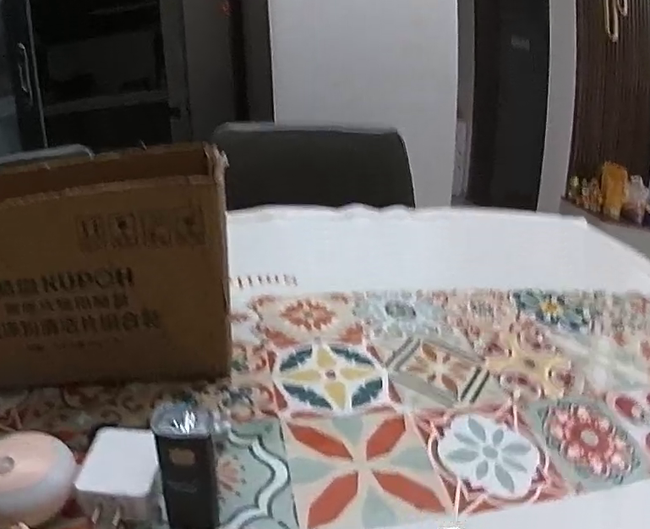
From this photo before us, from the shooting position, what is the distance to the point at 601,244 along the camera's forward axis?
0.78 m

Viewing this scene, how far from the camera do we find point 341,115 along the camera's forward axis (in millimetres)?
1573

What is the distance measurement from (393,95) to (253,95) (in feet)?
1.40

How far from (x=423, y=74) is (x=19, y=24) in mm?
1253

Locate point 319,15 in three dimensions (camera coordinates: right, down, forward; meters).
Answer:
(0.024, -0.747, 1.441)

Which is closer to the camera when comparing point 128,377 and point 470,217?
point 128,377

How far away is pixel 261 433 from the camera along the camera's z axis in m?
0.32

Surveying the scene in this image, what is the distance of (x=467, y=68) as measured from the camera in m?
3.57

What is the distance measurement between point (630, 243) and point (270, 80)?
1.97 meters

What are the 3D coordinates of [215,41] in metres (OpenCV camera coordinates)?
(-0.315, -0.757, 1.606)

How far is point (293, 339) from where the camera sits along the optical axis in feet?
1.43

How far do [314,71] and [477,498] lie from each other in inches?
55.90

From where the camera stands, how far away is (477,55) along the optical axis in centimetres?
352.5

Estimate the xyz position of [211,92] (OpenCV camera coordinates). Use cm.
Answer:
(-34.8, -58.9, 166.9)

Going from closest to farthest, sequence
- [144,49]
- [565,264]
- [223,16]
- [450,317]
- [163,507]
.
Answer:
[163,507]
[450,317]
[565,264]
[223,16]
[144,49]

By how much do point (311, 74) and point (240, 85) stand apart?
0.858 feet

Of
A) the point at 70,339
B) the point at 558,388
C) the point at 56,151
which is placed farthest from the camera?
the point at 56,151

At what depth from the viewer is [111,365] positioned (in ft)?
1.16

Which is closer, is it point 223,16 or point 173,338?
point 173,338

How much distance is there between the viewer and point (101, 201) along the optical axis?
0.31 m

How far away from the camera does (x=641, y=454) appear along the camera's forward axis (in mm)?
322

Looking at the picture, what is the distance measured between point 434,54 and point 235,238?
119.8 centimetres

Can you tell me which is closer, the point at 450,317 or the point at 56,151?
the point at 450,317
